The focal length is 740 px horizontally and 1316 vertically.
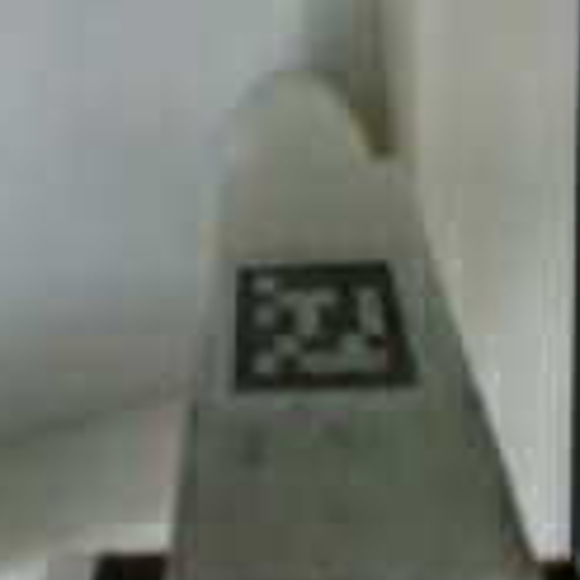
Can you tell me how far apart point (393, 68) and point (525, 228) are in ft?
0.089

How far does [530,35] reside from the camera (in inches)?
4.61

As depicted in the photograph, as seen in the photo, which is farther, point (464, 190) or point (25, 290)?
point (25, 290)

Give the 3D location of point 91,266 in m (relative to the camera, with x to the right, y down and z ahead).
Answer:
(-0.039, -0.003, 0.146)

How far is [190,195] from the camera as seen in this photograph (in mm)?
144

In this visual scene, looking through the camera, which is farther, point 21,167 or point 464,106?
point 21,167

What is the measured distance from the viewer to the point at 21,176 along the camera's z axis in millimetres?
141

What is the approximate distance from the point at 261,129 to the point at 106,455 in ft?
0.157

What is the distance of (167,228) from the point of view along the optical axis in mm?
145

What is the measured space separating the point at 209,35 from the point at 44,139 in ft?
0.109

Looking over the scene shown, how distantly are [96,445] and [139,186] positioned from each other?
31mm

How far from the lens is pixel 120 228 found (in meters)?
0.144

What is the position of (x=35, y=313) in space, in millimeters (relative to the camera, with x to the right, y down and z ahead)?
(-50, 3, 147)

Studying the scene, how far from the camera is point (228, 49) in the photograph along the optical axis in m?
0.138

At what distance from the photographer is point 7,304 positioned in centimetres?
14.6

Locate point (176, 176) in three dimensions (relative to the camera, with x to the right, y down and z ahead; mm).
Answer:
(-22, -12, 143)

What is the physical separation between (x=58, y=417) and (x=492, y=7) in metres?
0.096

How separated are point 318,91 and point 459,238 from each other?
0.031m

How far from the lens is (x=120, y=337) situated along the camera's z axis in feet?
0.491

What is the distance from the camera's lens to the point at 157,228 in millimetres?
145
